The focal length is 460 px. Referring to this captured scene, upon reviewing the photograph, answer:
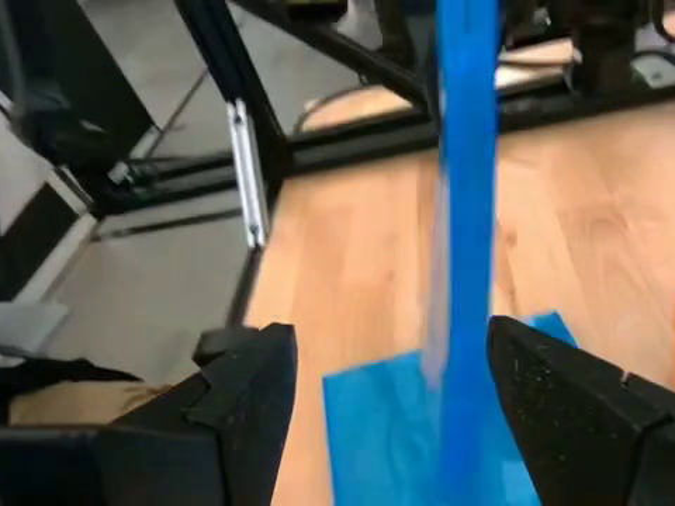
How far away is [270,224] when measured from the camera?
502 mm

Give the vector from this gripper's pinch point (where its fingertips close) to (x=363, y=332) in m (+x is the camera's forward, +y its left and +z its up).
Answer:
(0.254, -0.007, -0.044)

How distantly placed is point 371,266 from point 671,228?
0.776ft

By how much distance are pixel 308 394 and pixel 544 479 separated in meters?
0.27

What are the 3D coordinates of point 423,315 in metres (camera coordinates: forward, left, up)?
(0.355, -0.068, -0.049)

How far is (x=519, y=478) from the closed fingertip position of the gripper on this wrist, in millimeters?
195

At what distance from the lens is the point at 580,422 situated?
0.232 feet

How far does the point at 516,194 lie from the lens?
41.5 cm

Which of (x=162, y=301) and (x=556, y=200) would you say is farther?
(x=162, y=301)

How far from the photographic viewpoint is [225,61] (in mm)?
454

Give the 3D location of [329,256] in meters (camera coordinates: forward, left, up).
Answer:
(0.436, 0.007, -0.003)

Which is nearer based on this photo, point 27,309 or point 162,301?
point 27,309

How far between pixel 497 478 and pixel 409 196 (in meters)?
0.28

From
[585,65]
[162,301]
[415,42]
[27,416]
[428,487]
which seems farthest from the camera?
[162,301]

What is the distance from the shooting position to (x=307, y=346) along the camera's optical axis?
369 mm

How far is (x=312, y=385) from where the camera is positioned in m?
0.34

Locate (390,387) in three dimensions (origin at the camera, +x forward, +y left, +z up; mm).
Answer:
(313, -37, -92)

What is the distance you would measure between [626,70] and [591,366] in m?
0.47

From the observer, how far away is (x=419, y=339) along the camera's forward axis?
0.34 meters

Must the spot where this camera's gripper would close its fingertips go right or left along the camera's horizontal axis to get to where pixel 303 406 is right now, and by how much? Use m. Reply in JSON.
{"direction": "left", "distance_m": 0.039}

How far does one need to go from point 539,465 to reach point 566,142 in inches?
17.10

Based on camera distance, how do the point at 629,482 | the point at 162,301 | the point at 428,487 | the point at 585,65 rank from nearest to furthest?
the point at 629,482
the point at 428,487
the point at 585,65
the point at 162,301

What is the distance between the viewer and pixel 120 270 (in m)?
2.05

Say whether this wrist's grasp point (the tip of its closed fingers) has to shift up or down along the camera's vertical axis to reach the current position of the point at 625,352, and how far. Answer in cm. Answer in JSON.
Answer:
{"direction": "down", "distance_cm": 4.4}

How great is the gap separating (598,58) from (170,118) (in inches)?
120.20

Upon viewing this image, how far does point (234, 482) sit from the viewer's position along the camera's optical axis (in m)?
0.07

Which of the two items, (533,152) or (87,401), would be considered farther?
(87,401)
